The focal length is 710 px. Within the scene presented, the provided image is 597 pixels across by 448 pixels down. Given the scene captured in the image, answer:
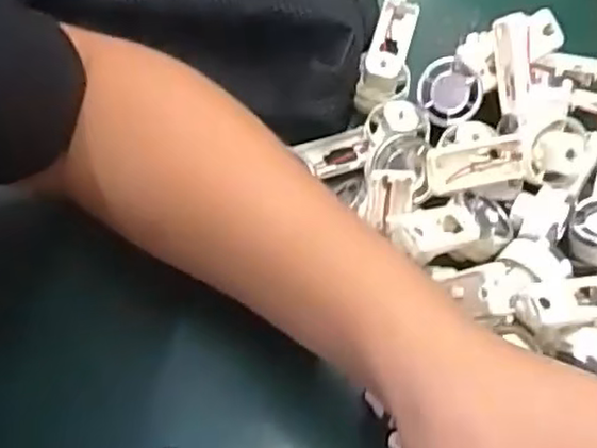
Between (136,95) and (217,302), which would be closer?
(136,95)

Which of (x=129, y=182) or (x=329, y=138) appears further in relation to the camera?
(x=329, y=138)

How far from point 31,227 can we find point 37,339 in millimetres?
67

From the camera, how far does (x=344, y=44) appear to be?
0.416 m

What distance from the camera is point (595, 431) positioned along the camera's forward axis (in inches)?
8.28

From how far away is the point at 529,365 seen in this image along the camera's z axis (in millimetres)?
234

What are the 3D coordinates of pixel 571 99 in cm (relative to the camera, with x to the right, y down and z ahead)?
(16.9, -7.6, 44.1)

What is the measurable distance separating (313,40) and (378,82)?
5.9 cm

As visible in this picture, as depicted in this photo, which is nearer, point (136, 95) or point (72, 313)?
point (136, 95)

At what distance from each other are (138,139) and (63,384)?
0.150 meters

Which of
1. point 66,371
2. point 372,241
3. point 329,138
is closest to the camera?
point 372,241

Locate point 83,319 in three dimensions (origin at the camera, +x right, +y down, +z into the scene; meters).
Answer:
(-0.124, 0.056, 0.408)

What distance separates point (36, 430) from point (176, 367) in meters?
0.079

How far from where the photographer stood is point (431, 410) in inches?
9.04

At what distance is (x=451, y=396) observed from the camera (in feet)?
0.749

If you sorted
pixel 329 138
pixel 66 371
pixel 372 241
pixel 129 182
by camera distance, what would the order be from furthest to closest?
pixel 329 138
pixel 66 371
pixel 129 182
pixel 372 241

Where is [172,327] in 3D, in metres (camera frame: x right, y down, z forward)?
(-0.072, 0.060, 0.406)

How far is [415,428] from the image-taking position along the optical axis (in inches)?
9.15

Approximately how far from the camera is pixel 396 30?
1.629 feet

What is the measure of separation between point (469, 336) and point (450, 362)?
0.014 meters

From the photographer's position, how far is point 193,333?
40.4cm

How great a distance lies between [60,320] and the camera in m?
0.407

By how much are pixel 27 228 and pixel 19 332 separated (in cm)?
6.2
